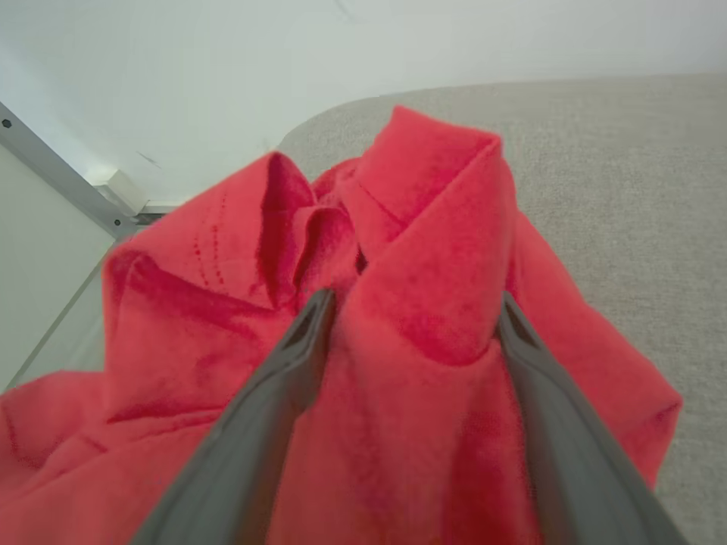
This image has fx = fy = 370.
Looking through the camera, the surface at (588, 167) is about 8.4 in away.
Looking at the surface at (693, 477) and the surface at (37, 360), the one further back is the surface at (37, 360).
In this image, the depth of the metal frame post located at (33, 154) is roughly 26.4 in.
